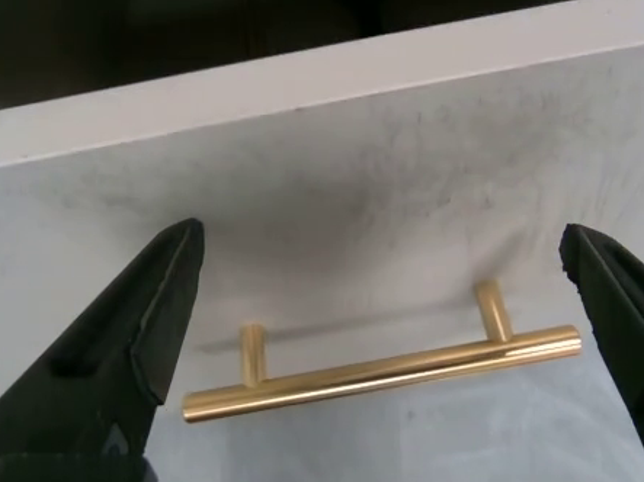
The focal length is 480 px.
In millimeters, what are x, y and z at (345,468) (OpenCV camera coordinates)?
(29, 277, 571)

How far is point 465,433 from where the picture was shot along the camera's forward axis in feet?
1.839

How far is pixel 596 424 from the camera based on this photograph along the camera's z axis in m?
0.534

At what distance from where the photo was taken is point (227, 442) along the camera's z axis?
2.052 feet

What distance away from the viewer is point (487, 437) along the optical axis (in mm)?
552

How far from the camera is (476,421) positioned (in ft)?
1.852

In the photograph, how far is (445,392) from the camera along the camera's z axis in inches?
23.22

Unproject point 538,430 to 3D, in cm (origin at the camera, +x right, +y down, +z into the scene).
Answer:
(25.9, 22.7, 54.5)

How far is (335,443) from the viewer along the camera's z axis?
0.589m

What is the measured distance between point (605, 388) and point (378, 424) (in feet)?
0.922

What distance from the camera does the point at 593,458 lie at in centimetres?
51.9

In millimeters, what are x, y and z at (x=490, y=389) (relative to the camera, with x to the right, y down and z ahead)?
(212, 187, 579)

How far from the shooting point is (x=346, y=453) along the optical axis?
580mm
